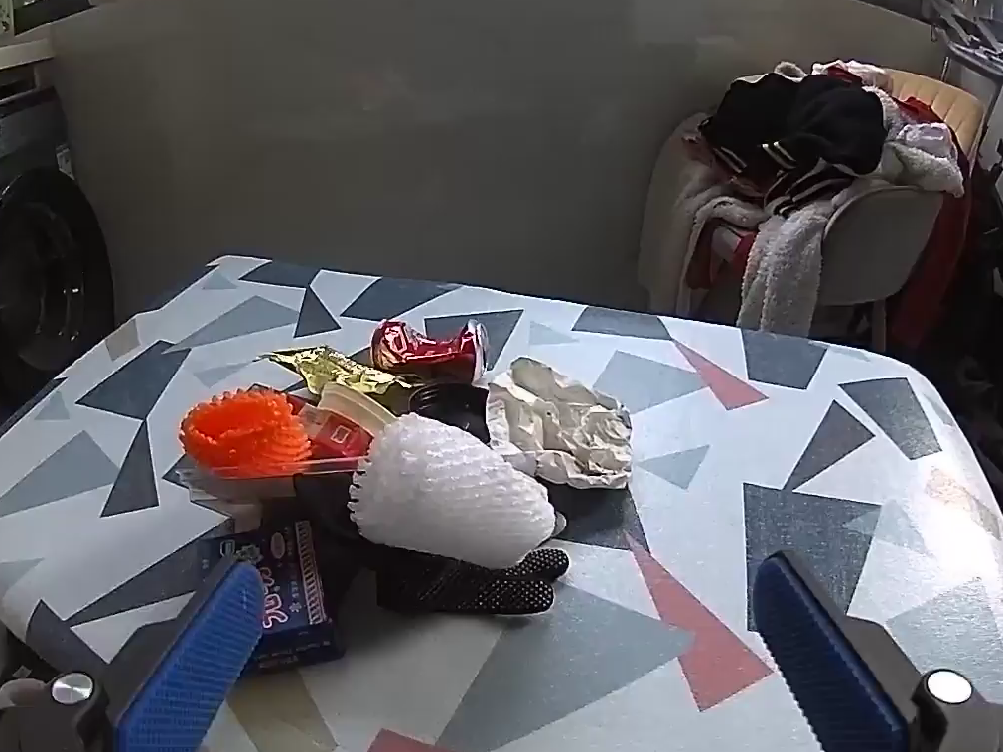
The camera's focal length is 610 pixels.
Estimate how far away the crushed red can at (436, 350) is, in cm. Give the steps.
Real span ≈ 9.9 cm
Edges: (371, 349), (483, 352)
Span in pixels = √((483 − 371)² + (352 − 349)²) = 112 px
Depth = focal length × real span ÷ span in pixels = 610 × 9.9 ÷ 112 = 53.9 cm
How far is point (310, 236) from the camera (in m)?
1.31
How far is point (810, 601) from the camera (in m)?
0.09
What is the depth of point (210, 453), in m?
0.33
